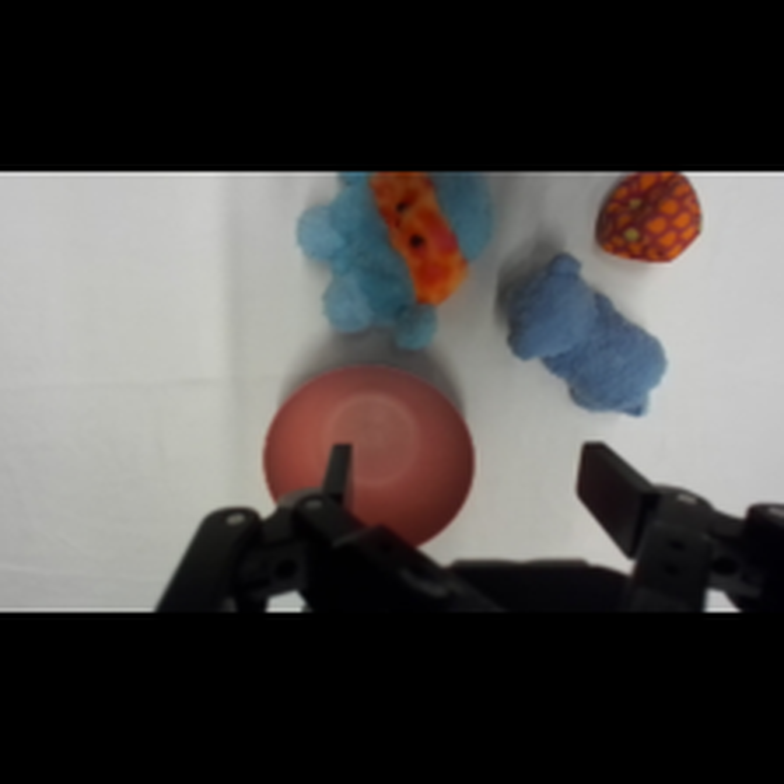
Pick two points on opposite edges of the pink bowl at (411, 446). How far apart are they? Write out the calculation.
Actual size ≈ 17.2 cm
Opposite edges: (277, 415), (471, 478)
Apparent size = √((471 − 277)² + (478 − 415)²) = 204 px
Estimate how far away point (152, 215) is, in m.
0.351
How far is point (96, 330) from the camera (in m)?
0.380
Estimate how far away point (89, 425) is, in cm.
40.8
